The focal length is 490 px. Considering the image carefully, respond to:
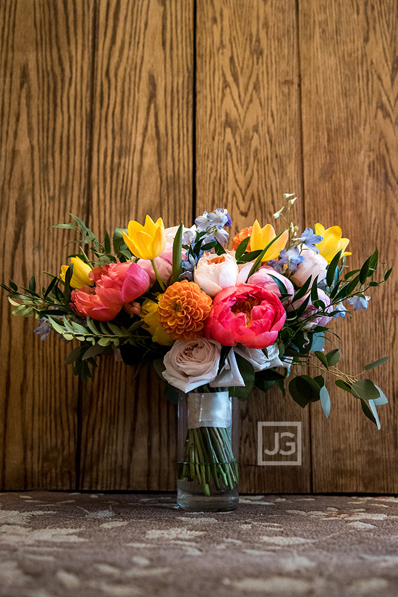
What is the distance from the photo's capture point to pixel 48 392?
3.31 feet

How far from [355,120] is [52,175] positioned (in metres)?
0.69

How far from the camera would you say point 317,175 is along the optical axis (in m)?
1.07

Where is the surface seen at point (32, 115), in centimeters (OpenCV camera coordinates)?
(-37, -41, 109)

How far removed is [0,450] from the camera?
998mm

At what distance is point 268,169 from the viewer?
107 centimetres

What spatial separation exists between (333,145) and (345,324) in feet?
1.31

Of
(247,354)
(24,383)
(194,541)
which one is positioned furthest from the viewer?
(24,383)

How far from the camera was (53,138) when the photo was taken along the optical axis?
1.08m

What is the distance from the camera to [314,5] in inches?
43.8

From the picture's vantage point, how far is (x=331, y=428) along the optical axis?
1005mm

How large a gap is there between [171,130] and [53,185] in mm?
288

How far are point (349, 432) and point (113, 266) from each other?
0.60 meters

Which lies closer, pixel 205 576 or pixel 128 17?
pixel 205 576

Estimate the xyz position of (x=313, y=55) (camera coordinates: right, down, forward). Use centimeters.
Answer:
(26, -55, 110)

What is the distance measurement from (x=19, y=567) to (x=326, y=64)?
1113mm

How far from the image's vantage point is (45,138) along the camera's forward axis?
108 centimetres

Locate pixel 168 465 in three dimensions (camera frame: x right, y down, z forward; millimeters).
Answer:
(-62, 341, 992)

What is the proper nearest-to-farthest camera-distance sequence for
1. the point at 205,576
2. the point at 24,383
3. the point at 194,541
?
the point at 205,576 < the point at 194,541 < the point at 24,383

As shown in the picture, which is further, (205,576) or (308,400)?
(308,400)

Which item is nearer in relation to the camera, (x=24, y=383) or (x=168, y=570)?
(x=168, y=570)

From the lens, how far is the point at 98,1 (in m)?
1.11

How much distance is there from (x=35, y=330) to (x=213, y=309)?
0.38m
